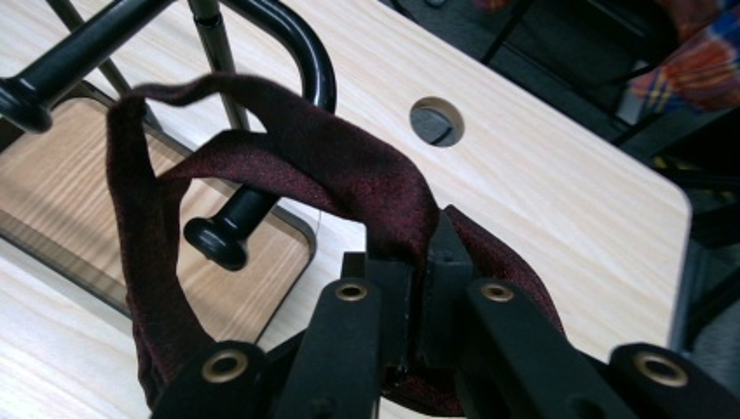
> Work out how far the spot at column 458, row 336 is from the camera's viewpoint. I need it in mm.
76mm
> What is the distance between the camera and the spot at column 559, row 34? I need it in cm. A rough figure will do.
124cm
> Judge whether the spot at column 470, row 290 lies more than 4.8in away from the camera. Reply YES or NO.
NO
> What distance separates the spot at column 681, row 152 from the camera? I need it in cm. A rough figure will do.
101cm
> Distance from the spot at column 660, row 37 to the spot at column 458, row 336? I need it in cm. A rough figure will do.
102cm
